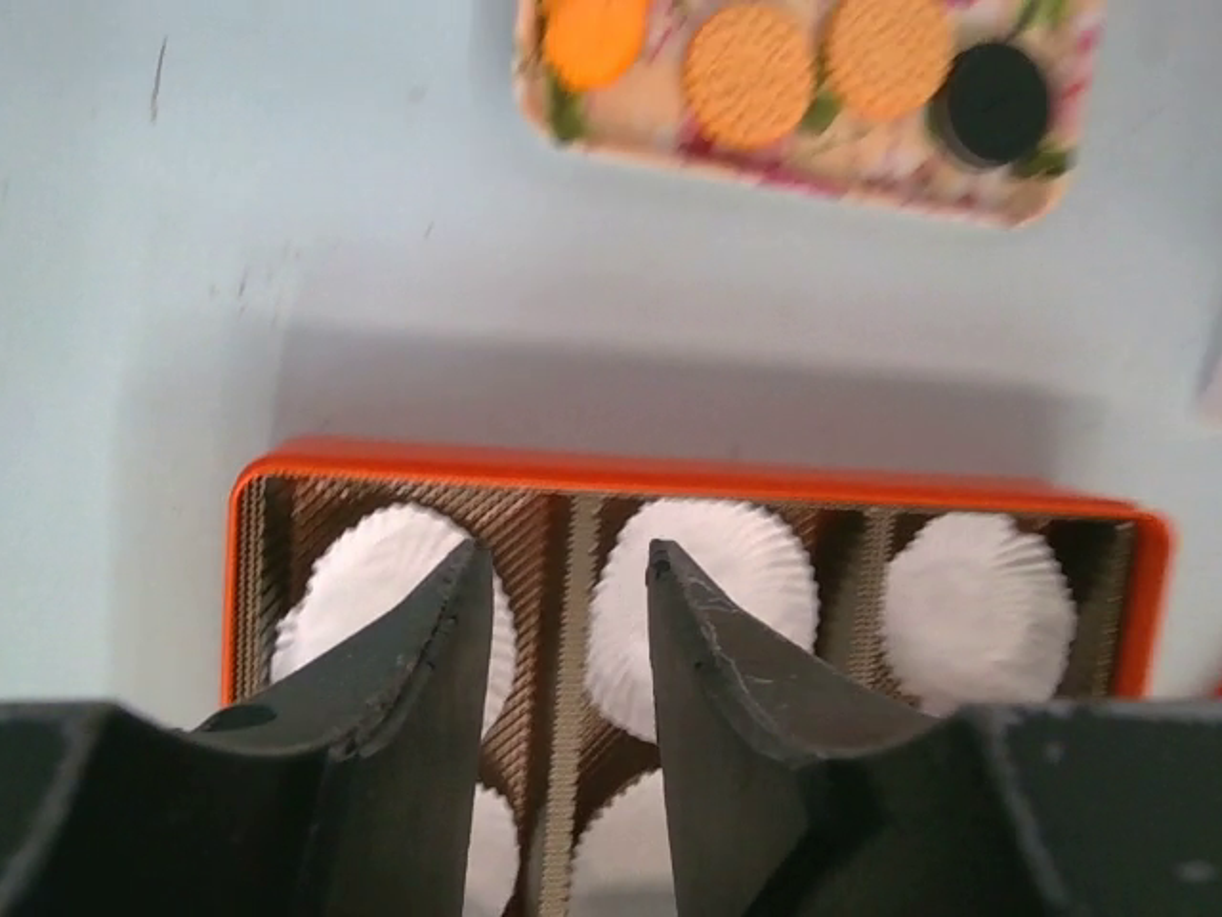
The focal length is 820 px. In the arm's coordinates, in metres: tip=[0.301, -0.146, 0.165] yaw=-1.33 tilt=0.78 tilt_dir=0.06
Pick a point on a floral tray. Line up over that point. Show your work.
Floral tray: pixel (850, 161)
Going straight down, the gripper lands at: (514, 484)
Offset right in the picture: about 0.133 m
Offset up in the picture: about 0.111 m
Picture right, in the arm's axes = (cos(yaw), sin(yaw)) = (cos(-1.33), sin(-1.33)) = (0.238, -0.971)
Picture up, in the arm's axes = (-sin(yaw), cos(yaw)) = (0.971, 0.238)
Move = offset right * picture right + offset up * picture up = 0.133 * (0.238, -0.971) + 0.111 * (0.971, 0.238) = (0.139, -0.103) m
Goal = tip + move = (0.301, -0.146) + (0.139, -0.103) = (0.440, -0.249) m
Distance to move = sqrt(0.139^2 + (-0.103)^2) = 0.173 m
Lined up to begin with (within 0.02 m)? 0.173 >= 0.02, so no
